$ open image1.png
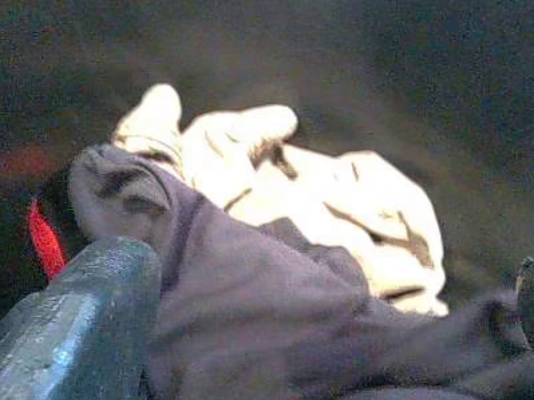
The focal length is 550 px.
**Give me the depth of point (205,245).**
23.0 centimeters

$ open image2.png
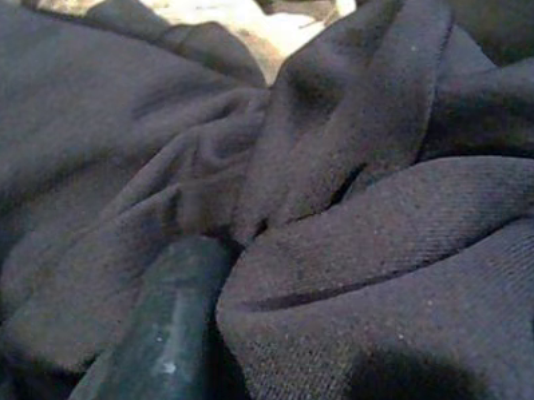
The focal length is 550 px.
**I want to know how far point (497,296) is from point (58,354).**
7.2 centimeters

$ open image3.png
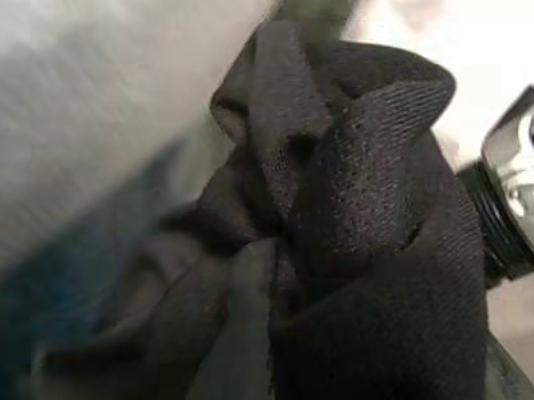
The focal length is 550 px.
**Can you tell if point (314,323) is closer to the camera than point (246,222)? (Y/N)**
Y

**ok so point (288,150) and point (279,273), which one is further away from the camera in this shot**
Point (288,150)

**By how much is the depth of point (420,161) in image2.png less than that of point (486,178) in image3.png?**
11.8 centimeters

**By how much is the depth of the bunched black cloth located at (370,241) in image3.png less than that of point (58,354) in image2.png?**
2.4 centimeters

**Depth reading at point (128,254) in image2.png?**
10.0 centimeters

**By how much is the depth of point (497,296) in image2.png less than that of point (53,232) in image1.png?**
17.3 centimeters

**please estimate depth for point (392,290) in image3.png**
6.0 centimeters

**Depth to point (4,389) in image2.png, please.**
10.7 centimeters

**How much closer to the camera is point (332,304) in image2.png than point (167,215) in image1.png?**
16.7 centimeters

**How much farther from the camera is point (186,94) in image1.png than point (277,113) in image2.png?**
21.3 centimeters

